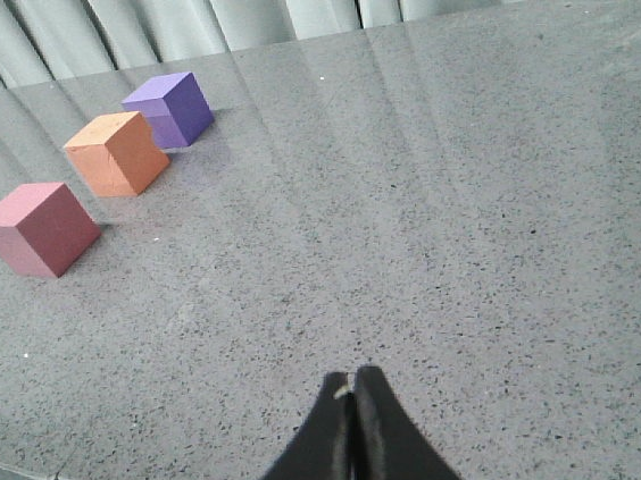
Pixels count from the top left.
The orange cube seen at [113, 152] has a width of eight centimetres.
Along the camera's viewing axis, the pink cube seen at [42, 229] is forty-seven centimetres out.
